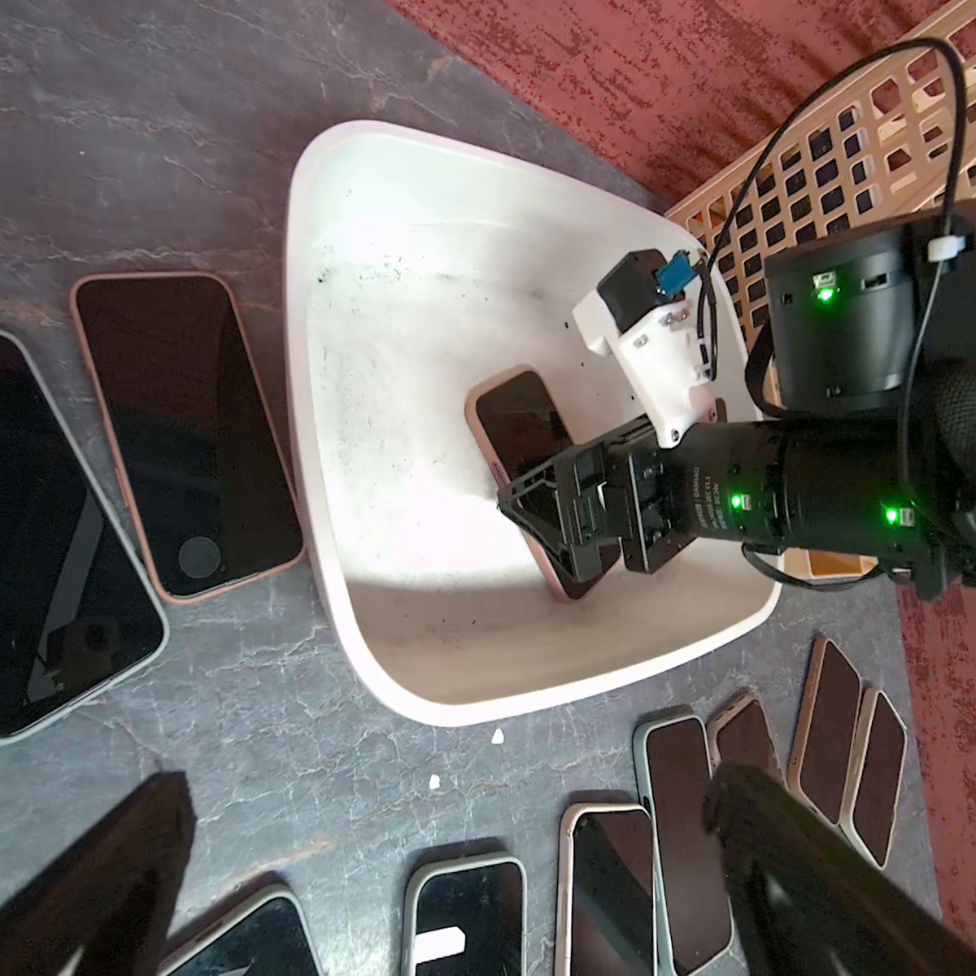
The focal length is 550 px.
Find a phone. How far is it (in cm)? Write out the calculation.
Position in the image: (163, 343)
Endpoints: (140, 273), (236, 584)
Size in pixels = sqrt((236 - 140)^2 + (584 - 273)^2) = 325 px
Real size: about 15.0 cm
Depth = focal length * real size / size in pixels = 550 * 15.0 / 325 = 25.4 cm
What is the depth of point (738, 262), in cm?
44.5
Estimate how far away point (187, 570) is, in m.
0.253
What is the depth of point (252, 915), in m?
0.240
